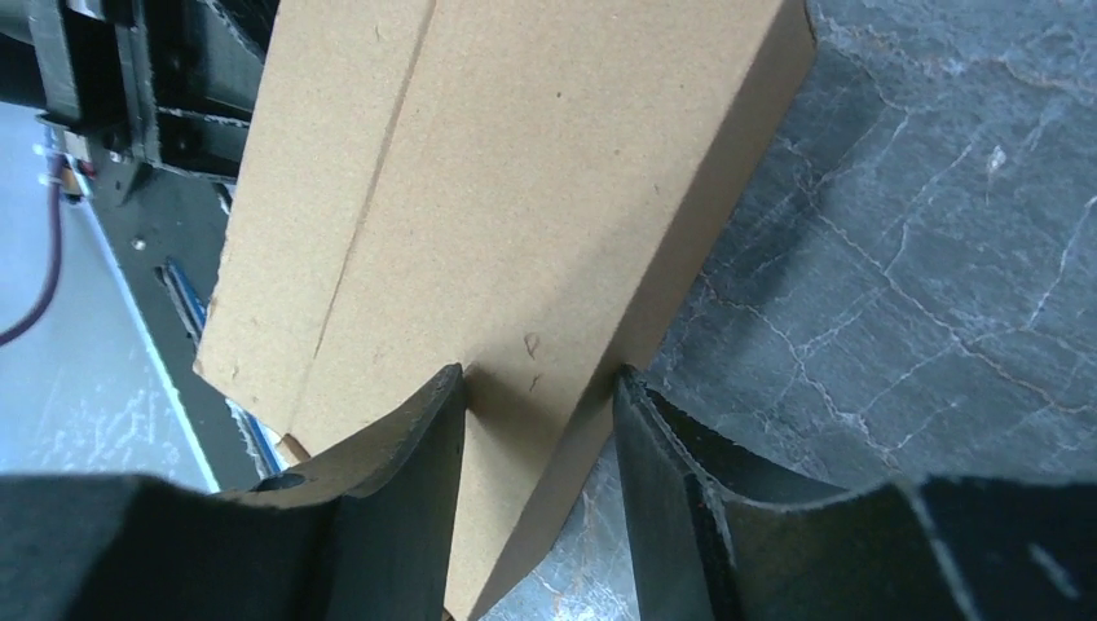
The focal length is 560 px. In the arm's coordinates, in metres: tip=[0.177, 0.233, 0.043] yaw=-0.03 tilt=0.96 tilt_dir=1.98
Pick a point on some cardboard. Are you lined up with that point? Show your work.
Cardboard: at (509, 148)
Spot straight below the gripper: (539, 375)
Gap right in the picture ≈ -0.002 m
Gap up in the picture ≈ 0.058 m
Picture right, in the arm's axes = (cos(yaw), sin(yaw)) = (cos(-0.03), sin(-0.03)) = (1.000, -0.030)
Picture up, in the arm's axes = (-sin(yaw), cos(yaw)) = (0.030, 1.000)
Move = gap right * picture right + gap up * picture up = -0.002 * (1.000, -0.030) + 0.058 * (0.030, 1.000) = (0.000, 0.058) m
Goal = tip + move = (0.177, 0.233) + (0.000, 0.058) = (0.177, 0.291) m
Distance to move = sqrt(0.000^2 + 0.058^2) = 0.058 m
Lined up (within 0.02 m)? 0.058 >= 0.02, so no
